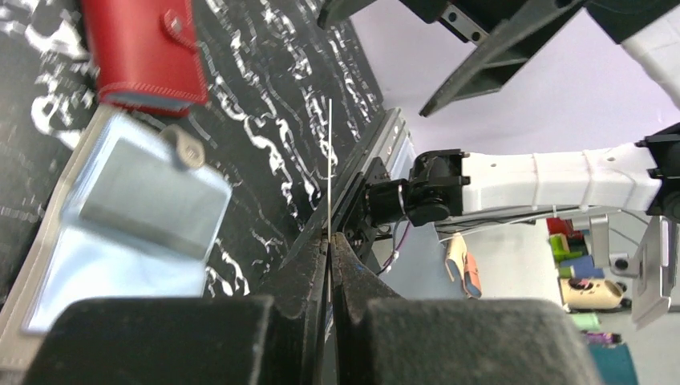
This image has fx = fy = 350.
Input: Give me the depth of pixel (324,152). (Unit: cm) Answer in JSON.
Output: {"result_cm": 45.9}
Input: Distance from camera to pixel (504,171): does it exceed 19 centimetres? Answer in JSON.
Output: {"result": true}
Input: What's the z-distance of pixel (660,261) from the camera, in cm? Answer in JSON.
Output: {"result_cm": 59.9}
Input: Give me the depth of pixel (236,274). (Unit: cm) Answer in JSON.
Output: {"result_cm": 29.9}
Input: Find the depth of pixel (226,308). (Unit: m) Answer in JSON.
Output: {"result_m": 0.033}
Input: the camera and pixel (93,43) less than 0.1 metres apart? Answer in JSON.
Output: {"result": false}
